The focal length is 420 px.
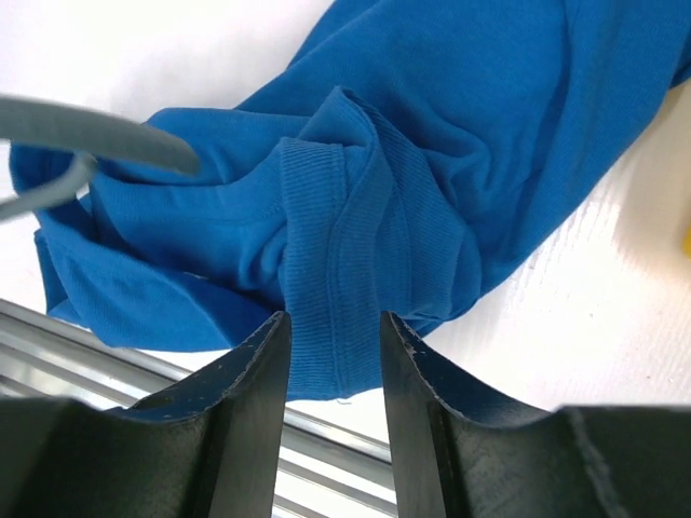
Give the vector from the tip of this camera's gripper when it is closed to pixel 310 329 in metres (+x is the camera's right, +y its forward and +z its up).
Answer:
(-0.010, 0.015, -0.006)

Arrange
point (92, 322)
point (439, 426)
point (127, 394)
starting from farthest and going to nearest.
point (127, 394), point (92, 322), point (439, 426)

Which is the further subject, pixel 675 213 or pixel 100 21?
pixel 100 21

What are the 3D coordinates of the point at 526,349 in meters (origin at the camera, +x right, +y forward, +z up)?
(0.099, 0.229, -0.047)

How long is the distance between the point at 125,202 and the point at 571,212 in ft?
0.75

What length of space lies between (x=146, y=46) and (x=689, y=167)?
1.005 feet

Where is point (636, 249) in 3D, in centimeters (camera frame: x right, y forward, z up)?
(14.3, 20.6, 0.6)

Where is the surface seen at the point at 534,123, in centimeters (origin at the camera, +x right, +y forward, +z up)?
(8.9, 19.6, 6.5)

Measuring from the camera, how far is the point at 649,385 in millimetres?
215

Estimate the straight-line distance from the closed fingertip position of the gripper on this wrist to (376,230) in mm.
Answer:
45

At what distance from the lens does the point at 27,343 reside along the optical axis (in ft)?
1.12

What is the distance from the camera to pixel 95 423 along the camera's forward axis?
0.04 metres

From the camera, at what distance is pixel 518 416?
65 mm

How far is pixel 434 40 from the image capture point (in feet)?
0.60

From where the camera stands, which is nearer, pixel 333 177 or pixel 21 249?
pixel 333 177

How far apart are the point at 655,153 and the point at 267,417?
210 millimetres

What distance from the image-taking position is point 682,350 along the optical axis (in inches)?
8.18

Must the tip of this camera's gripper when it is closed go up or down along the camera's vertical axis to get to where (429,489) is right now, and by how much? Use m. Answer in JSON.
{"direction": "down", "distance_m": 0.018}

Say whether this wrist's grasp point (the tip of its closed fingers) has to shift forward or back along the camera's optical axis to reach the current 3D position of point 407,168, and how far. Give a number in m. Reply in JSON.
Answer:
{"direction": "forward", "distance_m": 0.033}

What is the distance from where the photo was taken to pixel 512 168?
7.94 inches

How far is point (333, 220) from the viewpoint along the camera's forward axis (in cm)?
15.8

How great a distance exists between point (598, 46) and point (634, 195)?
0.07 meters

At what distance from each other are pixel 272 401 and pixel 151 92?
240mm

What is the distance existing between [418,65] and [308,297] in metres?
0.11

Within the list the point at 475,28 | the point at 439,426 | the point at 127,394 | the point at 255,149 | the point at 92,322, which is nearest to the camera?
the point at 439,426

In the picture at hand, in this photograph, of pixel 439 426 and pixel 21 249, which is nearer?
pixel 439 426

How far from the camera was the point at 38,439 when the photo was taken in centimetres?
3.2
